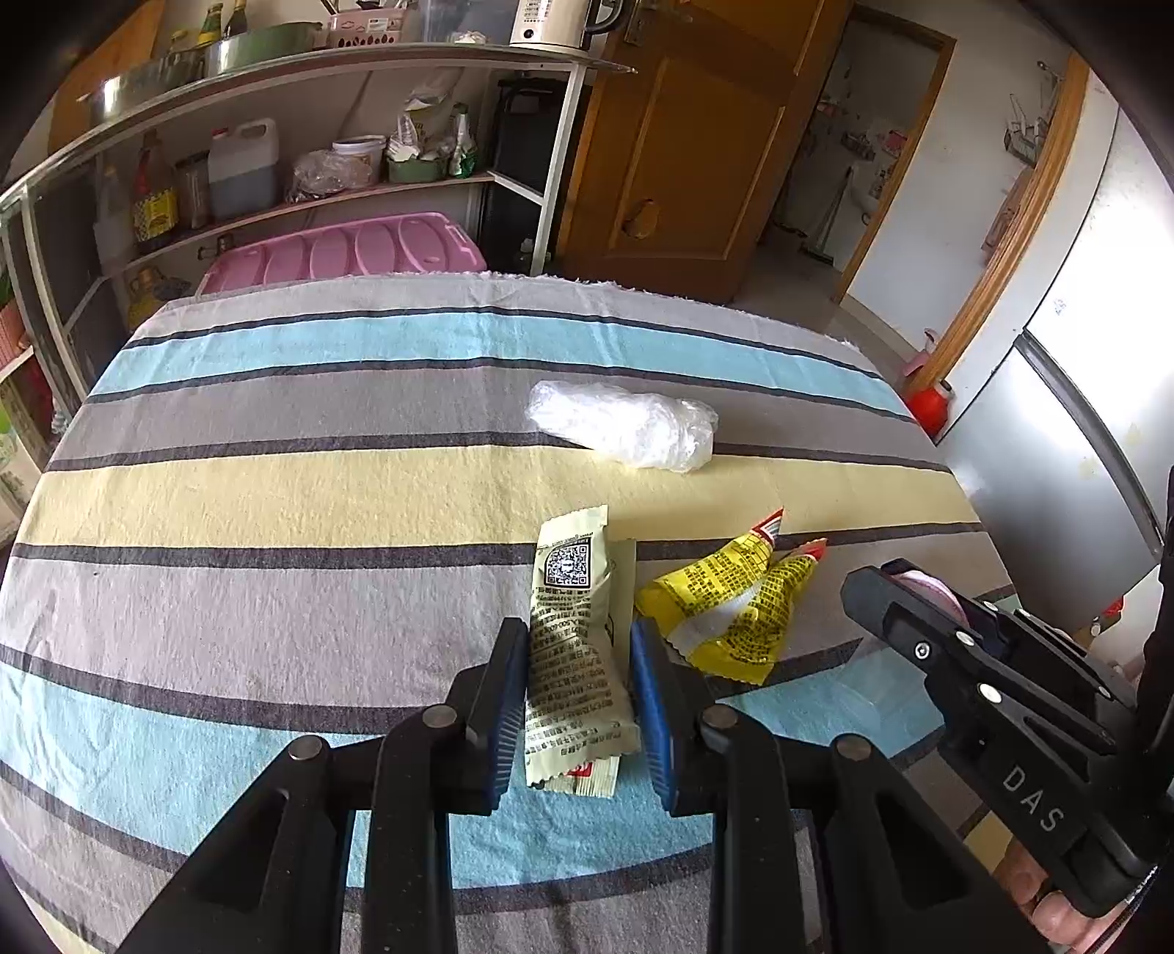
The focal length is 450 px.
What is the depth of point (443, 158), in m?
0.761
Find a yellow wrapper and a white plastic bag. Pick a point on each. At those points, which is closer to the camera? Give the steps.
Yellow wrapper: at (723, 610), depth ≈ 13.3 cm
White plastic bag: at (633, 428), depth ≈ 16.8 cm
Compare the depths: 13.3 < 16.8
Closer to the camera: yellow wrapper
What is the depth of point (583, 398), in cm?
16.9
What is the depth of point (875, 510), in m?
0.202
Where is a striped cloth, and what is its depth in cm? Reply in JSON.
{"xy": [287, 514], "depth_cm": 13.4}
